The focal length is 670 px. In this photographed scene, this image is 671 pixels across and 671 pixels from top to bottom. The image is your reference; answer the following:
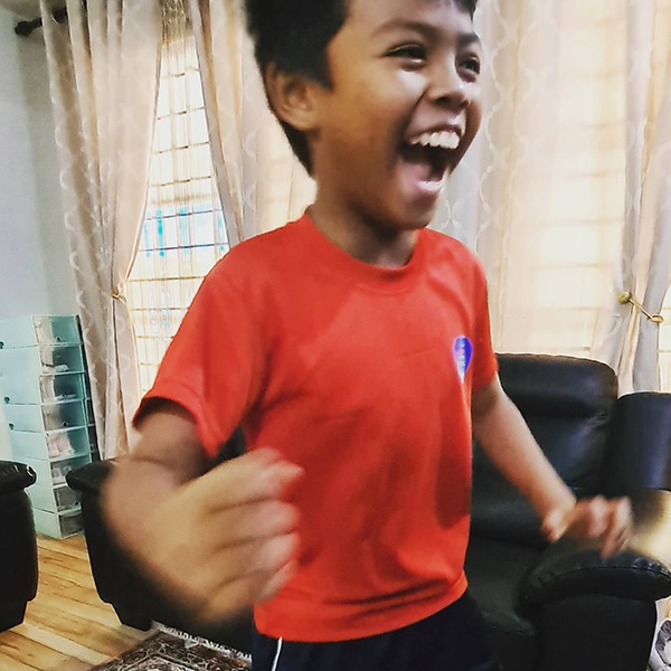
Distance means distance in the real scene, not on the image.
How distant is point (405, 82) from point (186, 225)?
2.27 meters

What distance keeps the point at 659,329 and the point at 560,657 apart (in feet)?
2.86

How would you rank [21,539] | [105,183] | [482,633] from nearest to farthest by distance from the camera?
[482,633]
[21,539]
[105,183]

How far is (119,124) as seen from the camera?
7.96 ft

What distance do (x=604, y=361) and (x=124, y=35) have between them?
1953 mm

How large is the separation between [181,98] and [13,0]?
93cm

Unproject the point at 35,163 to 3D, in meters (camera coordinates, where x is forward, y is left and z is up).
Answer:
(2.91, 1.30, 0.75)

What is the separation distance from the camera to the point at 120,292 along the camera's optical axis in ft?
8.38

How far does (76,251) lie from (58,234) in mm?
407

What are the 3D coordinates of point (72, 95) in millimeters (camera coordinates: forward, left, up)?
(2668, 1050, 956)

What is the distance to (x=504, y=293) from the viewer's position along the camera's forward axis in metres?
1.89

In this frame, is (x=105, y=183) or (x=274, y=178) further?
(x=105, y=183)

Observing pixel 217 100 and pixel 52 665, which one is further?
pixel 217 100

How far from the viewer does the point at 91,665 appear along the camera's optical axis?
5.73 feet

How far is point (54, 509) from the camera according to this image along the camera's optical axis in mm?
2658

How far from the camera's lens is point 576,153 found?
178 centimetres

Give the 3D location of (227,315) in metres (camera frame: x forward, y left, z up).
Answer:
(0.39, 0.06, 0.01)

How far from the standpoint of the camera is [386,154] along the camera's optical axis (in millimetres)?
355

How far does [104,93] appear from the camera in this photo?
8.08 feet

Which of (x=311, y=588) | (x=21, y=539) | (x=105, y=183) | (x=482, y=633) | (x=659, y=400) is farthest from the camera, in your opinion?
(x=105, y=183)

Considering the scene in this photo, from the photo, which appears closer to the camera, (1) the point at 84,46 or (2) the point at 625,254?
(2) the point at 625,254

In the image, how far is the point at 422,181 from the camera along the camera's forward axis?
14.3 inches

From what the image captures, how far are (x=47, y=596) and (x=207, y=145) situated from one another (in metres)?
1.63
